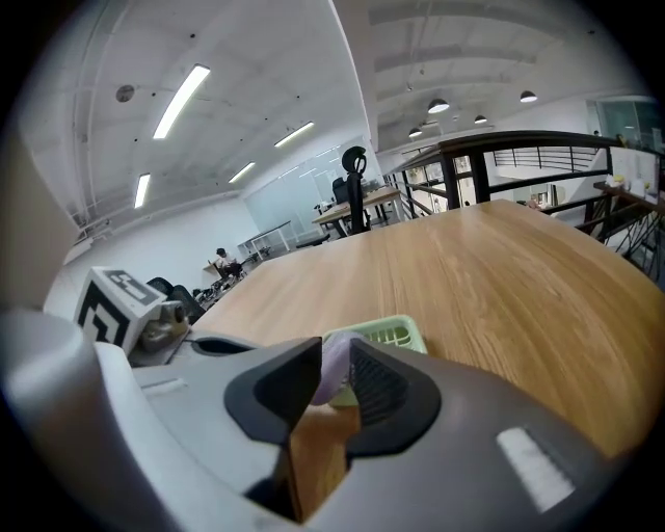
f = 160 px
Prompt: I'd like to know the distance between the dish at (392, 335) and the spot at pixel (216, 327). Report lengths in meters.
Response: 0.48 m.

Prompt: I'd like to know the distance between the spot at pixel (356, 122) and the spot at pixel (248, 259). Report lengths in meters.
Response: 5.59 m.

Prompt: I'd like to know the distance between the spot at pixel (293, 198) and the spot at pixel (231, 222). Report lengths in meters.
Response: 2.52 m.

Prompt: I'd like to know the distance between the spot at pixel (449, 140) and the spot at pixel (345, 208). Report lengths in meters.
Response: 1.21 m.

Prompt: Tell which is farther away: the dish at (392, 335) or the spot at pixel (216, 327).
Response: The spot at pixel (216, 327).

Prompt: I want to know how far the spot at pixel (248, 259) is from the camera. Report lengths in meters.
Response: 5.06 m.

